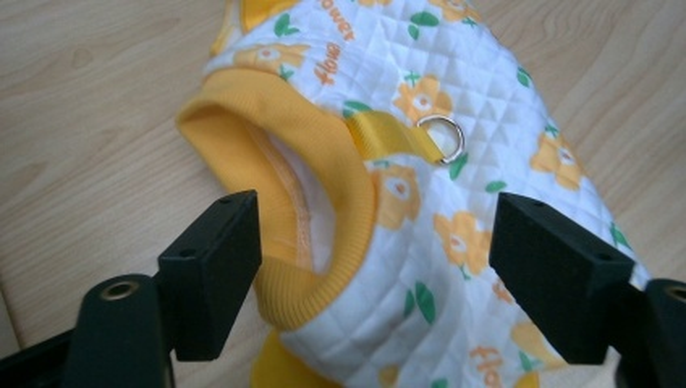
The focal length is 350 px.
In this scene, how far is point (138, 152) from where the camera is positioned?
0.170 metres

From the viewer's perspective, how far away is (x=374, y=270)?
0.101 metres

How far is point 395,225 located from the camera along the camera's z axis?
0.108 metres

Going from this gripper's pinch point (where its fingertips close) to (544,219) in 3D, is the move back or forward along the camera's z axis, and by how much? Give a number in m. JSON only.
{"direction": "back", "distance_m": 0.034}

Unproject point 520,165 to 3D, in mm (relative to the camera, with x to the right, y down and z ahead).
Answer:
(74, -12, 146)

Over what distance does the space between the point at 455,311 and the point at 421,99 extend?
0.101m

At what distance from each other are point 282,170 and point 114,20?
0.507 ft

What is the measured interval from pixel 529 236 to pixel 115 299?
0.086m

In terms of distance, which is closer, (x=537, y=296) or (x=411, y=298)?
(x=537, y=296)

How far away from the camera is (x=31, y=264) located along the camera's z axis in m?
0.146

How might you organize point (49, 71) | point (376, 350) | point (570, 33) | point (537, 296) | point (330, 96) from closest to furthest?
point (537, 296) → point (376, 350) → point (330, 96) → point (49, 71) → point (570, 33)

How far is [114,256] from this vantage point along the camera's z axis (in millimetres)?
148

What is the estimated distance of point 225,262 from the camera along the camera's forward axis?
74mm

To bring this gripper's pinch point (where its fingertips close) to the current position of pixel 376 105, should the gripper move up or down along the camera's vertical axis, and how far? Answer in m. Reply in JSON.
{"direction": "up", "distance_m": 0.045}

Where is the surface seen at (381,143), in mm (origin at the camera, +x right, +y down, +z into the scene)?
(14, -19, 128)

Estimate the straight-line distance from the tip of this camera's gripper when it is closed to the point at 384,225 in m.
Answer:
0.008

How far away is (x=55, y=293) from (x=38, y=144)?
7.8cm

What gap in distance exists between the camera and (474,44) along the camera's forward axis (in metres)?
0.162

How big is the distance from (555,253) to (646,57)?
218 millimetres

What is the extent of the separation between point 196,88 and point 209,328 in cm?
15.6

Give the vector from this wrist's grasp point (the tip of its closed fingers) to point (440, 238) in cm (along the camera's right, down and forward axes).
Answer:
(2.8, 1.0, 2.2)

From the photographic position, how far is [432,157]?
158mm

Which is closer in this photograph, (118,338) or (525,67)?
(118,338)

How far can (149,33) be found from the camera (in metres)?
0.204

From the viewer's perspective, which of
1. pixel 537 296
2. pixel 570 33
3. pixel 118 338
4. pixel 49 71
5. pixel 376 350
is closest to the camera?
pixel 118 338

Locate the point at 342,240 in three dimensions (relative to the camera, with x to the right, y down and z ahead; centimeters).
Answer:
(0.0, 1.4, 10.8)

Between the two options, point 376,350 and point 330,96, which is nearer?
point 376,350
